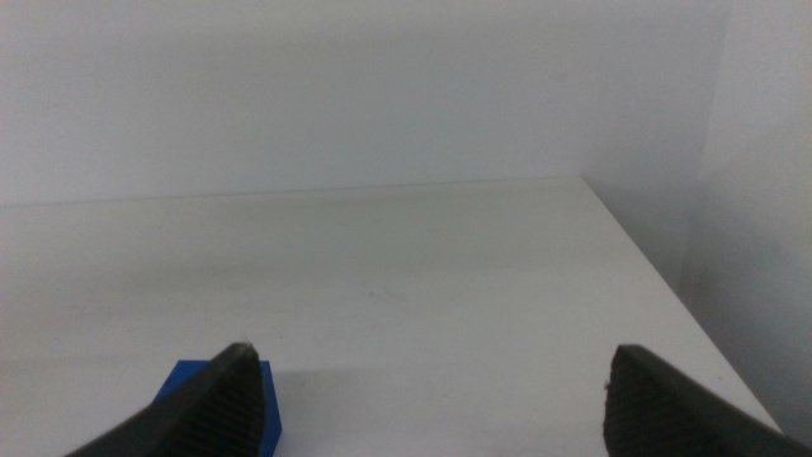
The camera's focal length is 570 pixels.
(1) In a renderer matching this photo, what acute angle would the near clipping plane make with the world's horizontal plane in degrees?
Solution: 63 degrees
